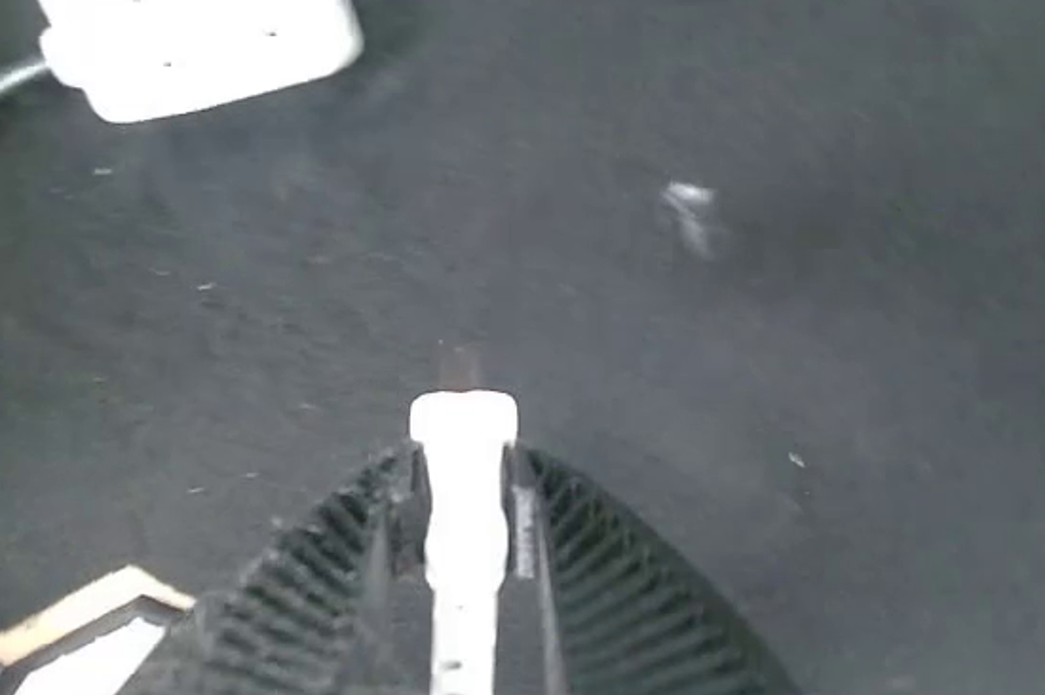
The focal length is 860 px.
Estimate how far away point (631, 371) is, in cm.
20.7
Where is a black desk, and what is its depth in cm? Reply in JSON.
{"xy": [825, 257], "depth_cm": 19.3}
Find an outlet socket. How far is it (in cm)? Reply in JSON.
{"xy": [200, 19], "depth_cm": 16.0}
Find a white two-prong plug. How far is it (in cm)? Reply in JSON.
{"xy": [460, 433], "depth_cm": 12.8}
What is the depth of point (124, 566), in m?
0.24
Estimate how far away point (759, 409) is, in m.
0.21
